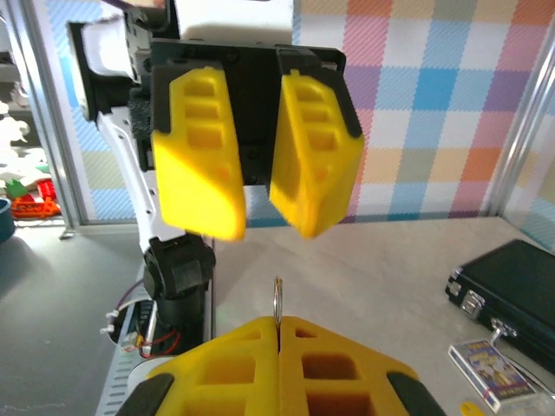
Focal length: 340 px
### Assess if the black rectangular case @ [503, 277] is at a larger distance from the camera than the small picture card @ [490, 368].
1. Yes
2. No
1

